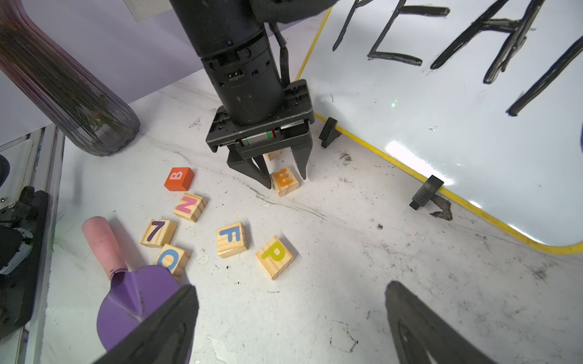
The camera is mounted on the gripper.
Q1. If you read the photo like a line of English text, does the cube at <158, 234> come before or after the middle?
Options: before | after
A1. before

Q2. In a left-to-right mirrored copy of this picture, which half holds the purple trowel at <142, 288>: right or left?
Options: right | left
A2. right

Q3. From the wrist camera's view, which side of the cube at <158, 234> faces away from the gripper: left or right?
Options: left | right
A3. left

